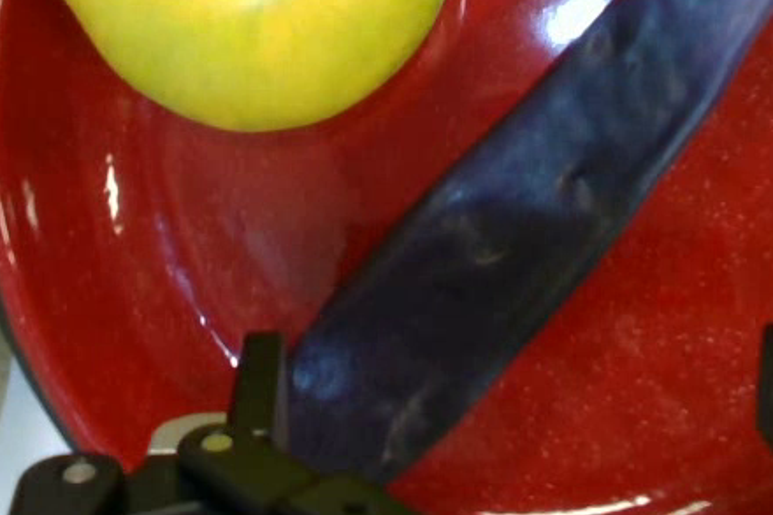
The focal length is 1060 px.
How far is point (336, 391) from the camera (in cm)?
22.7
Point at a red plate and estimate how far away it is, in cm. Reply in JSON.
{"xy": [146, 236], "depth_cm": 26.7}
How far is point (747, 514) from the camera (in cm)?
24.6
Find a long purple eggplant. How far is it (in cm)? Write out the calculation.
Position in the image: (478, 266)
Edge pixels: (544, 78), (658, 180)
Size in pixels = √((658 - 544)² + (180 - 78)²) = 153 px
Actual size ≈ 3.2 cm
Distance from the camera = focal length · actual size / size in pixels = 1060 · 3.2 / 153 = 22.2 cm
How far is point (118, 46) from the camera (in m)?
0.209
